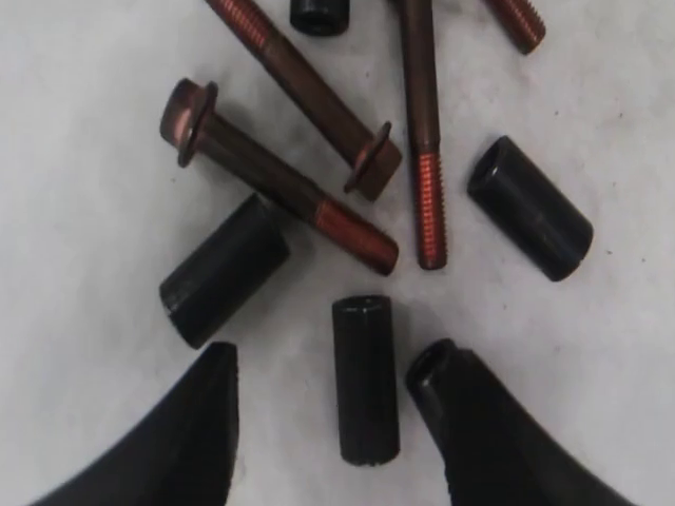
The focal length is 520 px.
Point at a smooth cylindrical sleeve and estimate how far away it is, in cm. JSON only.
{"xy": [367, 380], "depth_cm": 13.3}
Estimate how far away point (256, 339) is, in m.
0.15
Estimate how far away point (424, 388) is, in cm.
13.9
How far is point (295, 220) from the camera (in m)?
0.14
